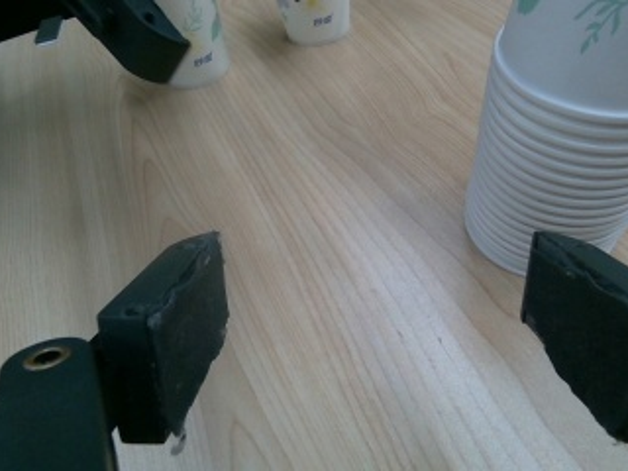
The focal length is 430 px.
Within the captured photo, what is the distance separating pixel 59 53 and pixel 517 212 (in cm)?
42.0

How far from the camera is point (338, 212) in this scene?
23.8 centimetres

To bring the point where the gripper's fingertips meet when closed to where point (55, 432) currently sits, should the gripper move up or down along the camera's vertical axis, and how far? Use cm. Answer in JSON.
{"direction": "down", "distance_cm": 1.7}

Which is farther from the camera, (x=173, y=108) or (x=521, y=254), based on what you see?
(x=173, y=108)

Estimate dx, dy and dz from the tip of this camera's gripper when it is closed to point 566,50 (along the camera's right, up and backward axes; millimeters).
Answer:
(55, 59, -4)

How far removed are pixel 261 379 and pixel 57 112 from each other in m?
0.283

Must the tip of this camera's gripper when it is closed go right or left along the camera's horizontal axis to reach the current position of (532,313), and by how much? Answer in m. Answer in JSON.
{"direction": "right", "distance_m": 0.032}

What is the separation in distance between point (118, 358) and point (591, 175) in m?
0.150

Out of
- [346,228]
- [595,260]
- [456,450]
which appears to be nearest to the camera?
[595,260]

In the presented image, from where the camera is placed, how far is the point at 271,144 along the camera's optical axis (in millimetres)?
280

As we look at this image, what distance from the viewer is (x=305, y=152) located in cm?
27.1

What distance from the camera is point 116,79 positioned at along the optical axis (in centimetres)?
35.8

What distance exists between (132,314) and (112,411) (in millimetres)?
15

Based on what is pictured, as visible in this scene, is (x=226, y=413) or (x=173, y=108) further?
(x=173, y=108)

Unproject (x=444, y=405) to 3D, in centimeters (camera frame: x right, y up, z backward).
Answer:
(5.3, -6.9, -17.0)

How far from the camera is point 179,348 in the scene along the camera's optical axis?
74 mm

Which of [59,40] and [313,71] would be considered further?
[59,40]

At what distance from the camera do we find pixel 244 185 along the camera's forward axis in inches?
10.35

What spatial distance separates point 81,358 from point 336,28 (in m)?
0.327

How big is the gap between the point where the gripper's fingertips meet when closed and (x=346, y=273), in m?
0.104

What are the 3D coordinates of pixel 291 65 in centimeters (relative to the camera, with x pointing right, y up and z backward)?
(-1.7, 13.1, -33.0)

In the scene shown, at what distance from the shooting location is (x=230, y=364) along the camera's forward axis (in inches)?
7.77

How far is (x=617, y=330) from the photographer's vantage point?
6.6cm

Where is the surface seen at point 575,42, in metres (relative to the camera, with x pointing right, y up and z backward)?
(0.072, 0.053, -0.112)

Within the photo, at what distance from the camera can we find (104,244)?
25.4cm

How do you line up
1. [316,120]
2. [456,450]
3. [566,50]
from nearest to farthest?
[566,50] < [456,450] < [316,120]

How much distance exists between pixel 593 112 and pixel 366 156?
0.484 ft
